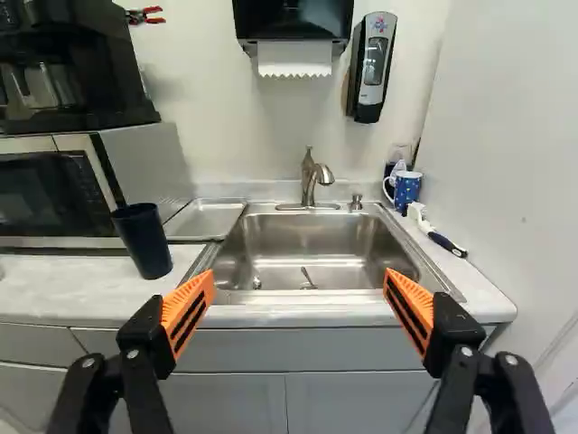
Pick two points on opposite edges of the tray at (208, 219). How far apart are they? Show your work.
Real size ~ 23.2 cm
Edges: (168, 221), (237, 218)
Size in the image = sqrt((237 - 168)**2 + (221 - 218)**2) = 69 px
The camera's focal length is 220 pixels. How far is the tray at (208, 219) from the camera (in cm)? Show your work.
Depth = focal length * real size / size in the image = 220 * 23.2 / 69 = 74.0 cm
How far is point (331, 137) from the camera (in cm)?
86.5
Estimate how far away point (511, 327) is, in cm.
44.7
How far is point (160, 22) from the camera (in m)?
0.61
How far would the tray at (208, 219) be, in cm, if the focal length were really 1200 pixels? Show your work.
Depth = focal length * real size / size in the image = 1200 * 23.2 / 69 = 403.5 cm
